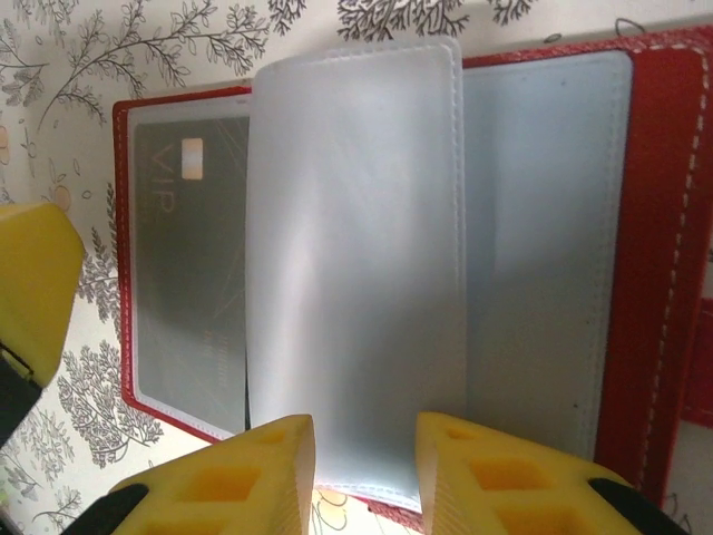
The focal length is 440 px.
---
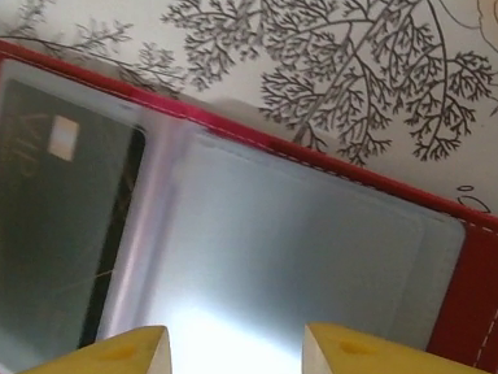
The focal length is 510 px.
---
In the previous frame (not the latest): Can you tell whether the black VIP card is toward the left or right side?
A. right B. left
B.
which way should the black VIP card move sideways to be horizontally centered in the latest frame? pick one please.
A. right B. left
A.
